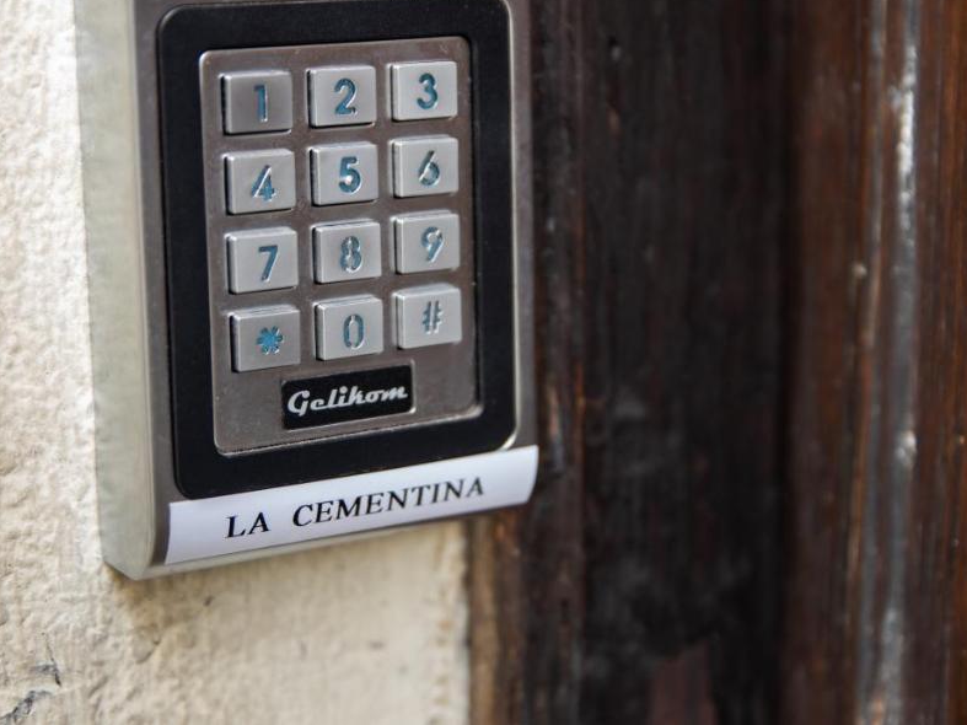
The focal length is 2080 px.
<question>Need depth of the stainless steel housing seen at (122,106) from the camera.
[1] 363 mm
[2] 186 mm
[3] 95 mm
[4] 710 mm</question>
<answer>[1] 363 mm</answer>
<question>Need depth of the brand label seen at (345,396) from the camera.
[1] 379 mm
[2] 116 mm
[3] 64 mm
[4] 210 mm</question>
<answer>[1] 379 mm</answer>
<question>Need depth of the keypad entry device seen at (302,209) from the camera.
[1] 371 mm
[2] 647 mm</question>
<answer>[1] 371 mm</answer>
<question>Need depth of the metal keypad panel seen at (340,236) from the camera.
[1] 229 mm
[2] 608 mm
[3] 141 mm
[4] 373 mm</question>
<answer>[4] 373 mm</answer>
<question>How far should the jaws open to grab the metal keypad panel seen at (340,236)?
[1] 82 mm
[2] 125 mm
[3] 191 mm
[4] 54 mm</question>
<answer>[4] 54 mm</answer>
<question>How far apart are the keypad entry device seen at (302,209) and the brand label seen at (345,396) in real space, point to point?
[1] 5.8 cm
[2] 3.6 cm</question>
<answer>[2] 3.6 cm</answer>
